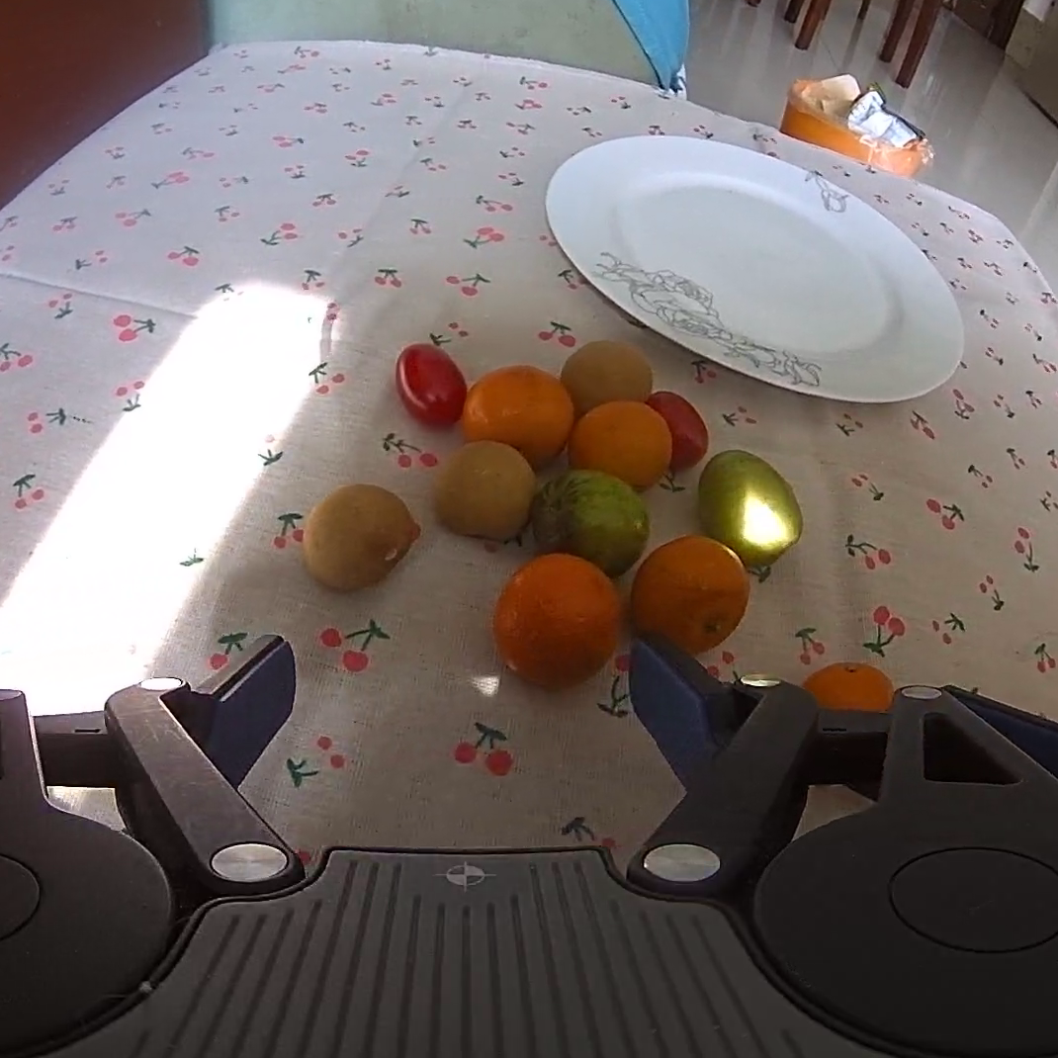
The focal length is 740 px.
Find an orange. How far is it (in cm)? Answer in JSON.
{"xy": [557, 613], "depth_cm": 17.1}
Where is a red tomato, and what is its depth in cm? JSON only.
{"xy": [430, 386], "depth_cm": 22.7}
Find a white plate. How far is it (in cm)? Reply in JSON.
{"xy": [733, 251], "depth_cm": 31.9}
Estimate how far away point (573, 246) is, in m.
0.288
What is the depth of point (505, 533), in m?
0.202
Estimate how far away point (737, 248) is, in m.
0.323
